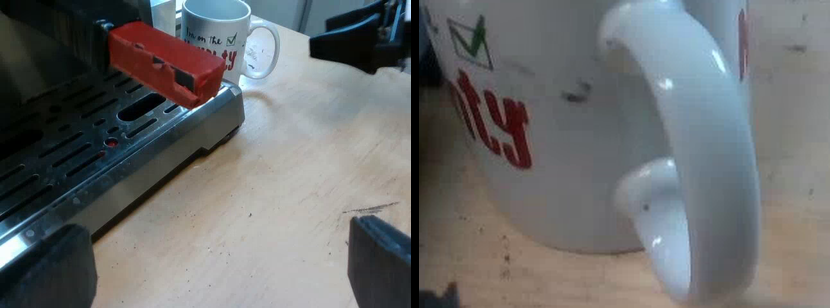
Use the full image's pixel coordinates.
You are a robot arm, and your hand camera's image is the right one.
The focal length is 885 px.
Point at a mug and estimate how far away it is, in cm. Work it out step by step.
Location: (532, 125)
Edges: (437, 54), (745, 41)
Size in pixels = √((745 - 437)² + (54 - 41)²) = 308 px
True size ≈ 7.4 cm
Depth = focal length × true size / size in pixels = 885 × 7.4 / 308 = 21.3 cm
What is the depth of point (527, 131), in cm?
21.1
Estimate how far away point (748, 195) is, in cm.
17.5
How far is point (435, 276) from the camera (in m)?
0.238
